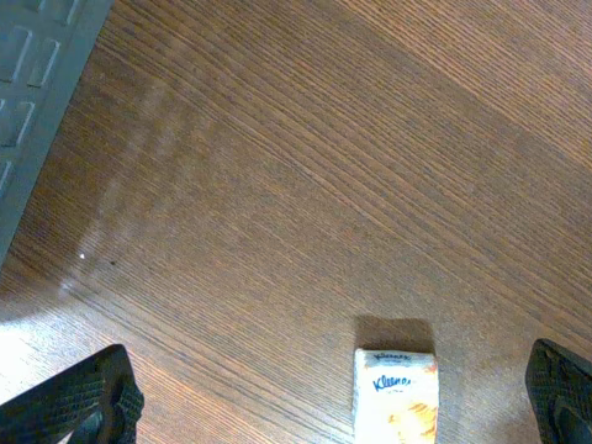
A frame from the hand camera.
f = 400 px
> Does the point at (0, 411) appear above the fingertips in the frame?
no
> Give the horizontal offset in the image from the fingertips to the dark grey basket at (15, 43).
left 155 millimeters
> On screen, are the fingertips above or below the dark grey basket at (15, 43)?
below
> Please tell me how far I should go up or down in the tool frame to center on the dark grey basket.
up 65 millimeters
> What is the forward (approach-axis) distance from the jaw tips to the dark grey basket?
142 millimeters
